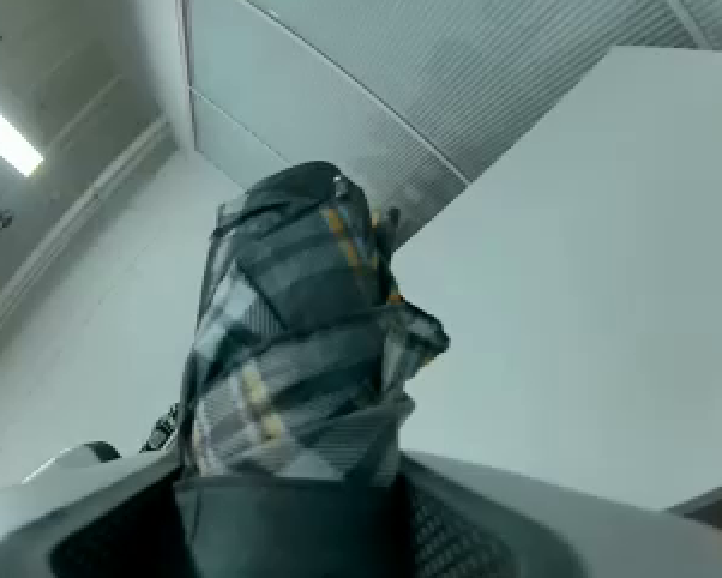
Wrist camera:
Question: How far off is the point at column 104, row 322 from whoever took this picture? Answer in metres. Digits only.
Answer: 2.652

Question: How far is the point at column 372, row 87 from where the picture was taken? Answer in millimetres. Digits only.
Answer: 1427

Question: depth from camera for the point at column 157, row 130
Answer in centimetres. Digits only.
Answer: 260.9

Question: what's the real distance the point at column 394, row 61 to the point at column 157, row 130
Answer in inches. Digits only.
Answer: 93.1

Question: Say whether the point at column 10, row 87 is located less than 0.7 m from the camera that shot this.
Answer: no

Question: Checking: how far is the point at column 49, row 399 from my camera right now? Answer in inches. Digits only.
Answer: 94.3

